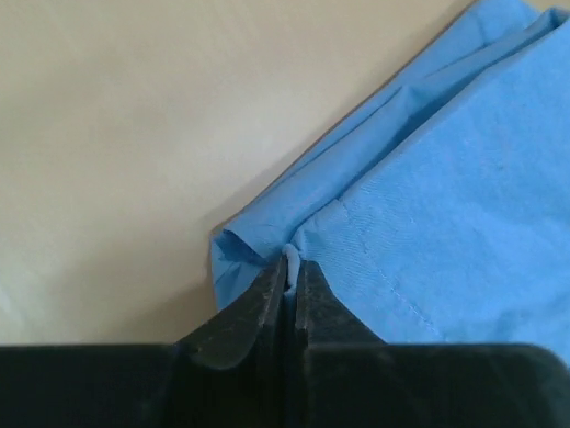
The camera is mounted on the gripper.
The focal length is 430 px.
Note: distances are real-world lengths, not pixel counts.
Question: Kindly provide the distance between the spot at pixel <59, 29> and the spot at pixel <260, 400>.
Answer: The distance is about 13 centimetres.

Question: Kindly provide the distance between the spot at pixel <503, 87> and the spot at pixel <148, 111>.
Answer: The distance is about 14 centimetres.

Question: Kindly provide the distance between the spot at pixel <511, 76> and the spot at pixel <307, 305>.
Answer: The distance is about 14 centimetres.

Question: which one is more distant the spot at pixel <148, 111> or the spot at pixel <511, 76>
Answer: Farther: the spot at pixel <511, 76>

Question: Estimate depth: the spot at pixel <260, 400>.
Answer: Its depth is about 6 centimetres.

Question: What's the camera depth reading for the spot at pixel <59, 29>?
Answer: The depth is 14 centimetres.

